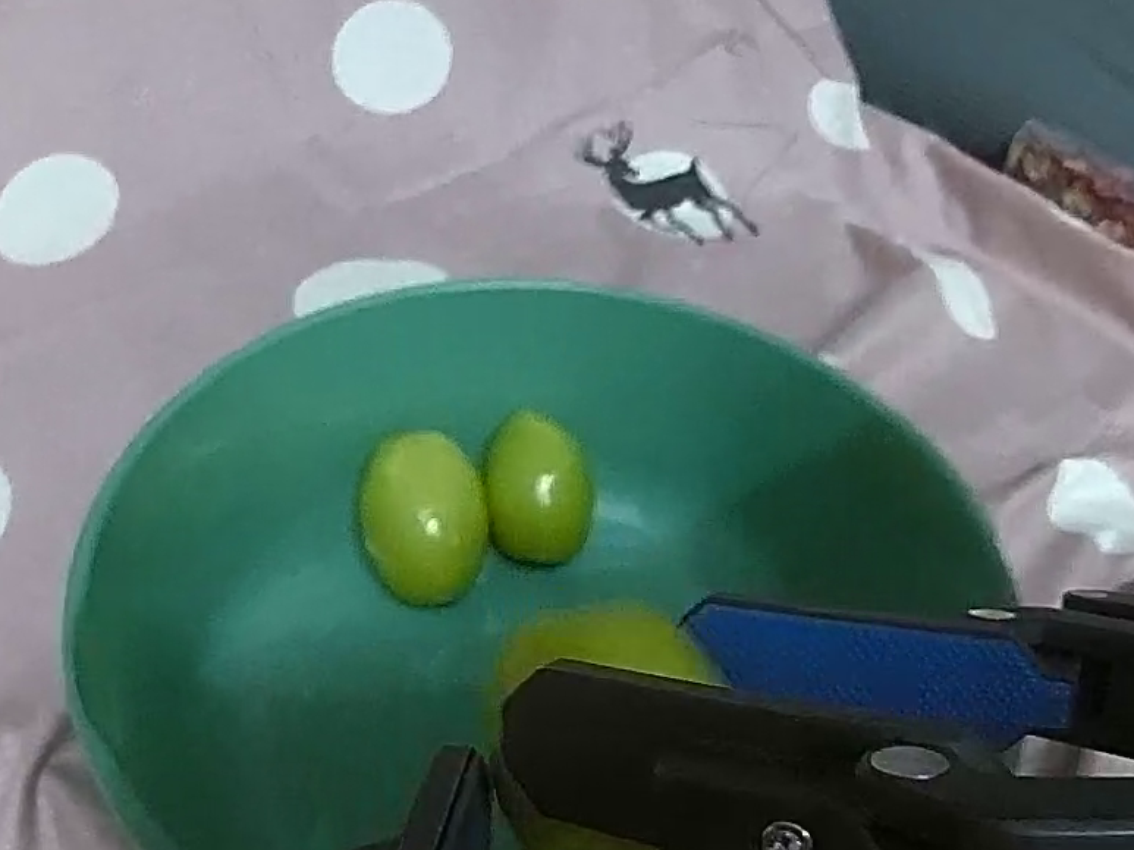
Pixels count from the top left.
Q1. Image-space vertical direction needed to move the green fruit at (420, 510) onto the green bowl at (266, 709): up or down?
A1. Down

Q2. With the gripper camera view in mind, would the green fruit at (420, 510) be wider than 2.5 inches? Yes or no?
A2. No

Q3. For horizontal centring in the photo, must the green bowl at (266, 709) travel left or right?
A3. Right

